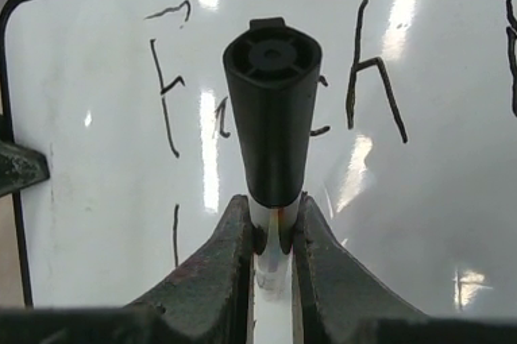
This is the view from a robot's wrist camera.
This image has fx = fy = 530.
A gripper closing on the small black cylinder at x=273, y=62 needs an opening of about 0.5 inches.
Between the small black cylinder at x=273, y=62 and the whiteboard at x=498, y=198, the one closer to the camera is the small black cylinder.
